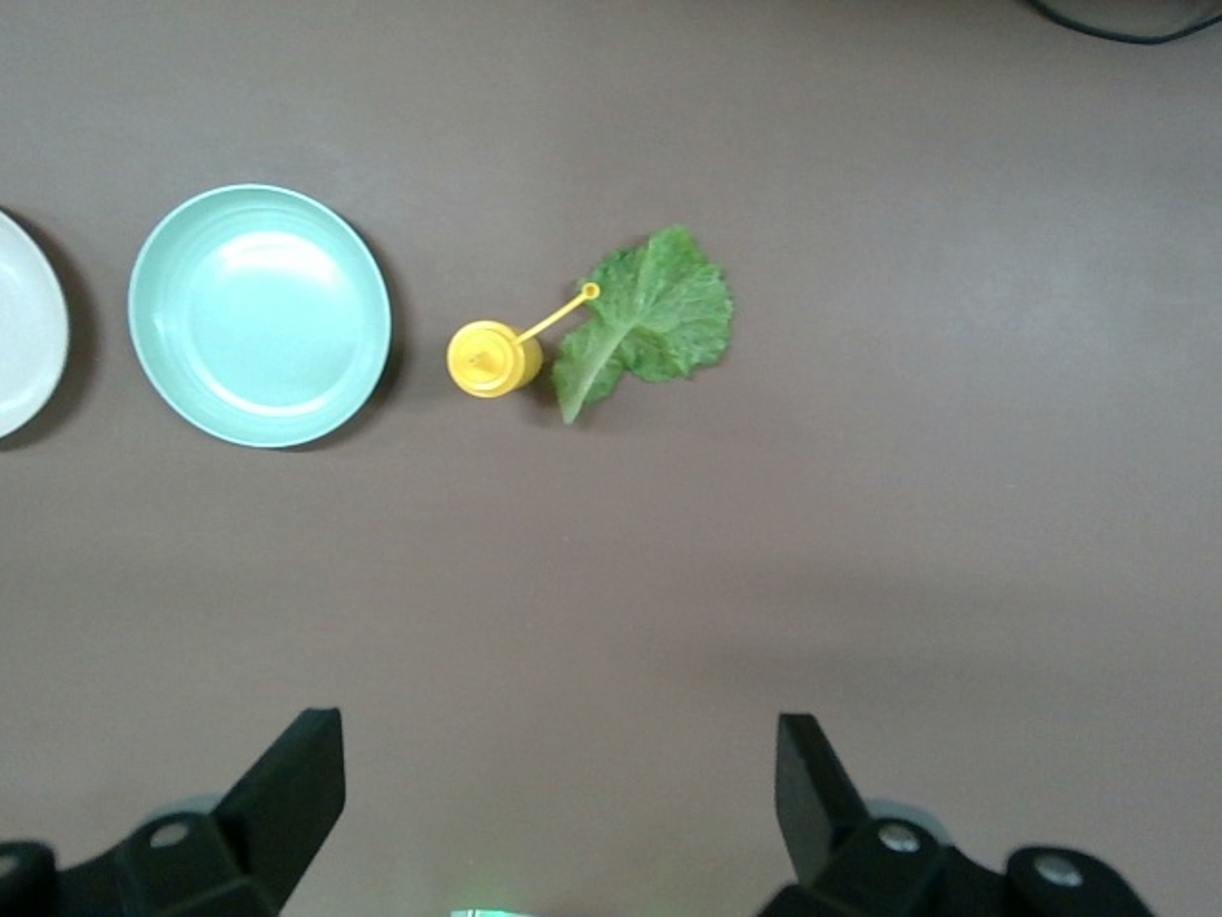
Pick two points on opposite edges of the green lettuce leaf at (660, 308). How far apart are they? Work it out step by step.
True size ≈ 14.1 cm
Edges: (559, 347), (725, 284)
Apparent size = sqrt((725 - 559)^2 + (347 - 284)^2) = 178 px
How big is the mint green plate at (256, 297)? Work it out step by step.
True size ≈ 19.9 cm
Edges: (128, 316), (390, 316)
Apparent size = 390 - 128 = 262 px
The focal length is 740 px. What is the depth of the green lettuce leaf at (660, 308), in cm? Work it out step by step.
Depth = focal length * true size / apparent size = 740 * 14.1 / 178 = 58.6 cm
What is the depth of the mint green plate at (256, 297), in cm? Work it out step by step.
Depth = focal length * true size / apparent size = 740 * 19.9 / 262 = 56.2 cm
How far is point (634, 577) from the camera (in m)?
0.631
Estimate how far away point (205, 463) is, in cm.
60.7
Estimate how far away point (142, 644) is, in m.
0.630
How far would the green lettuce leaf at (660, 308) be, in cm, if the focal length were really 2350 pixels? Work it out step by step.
Depth = focal length * true size / apparent size = 2350 * 14.1 / 178 = 186.2 cm
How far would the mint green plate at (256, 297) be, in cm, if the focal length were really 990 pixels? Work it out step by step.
Depth = focal length * true size / apparent size = 990 * 19.9 / 262 = 75.2 cm
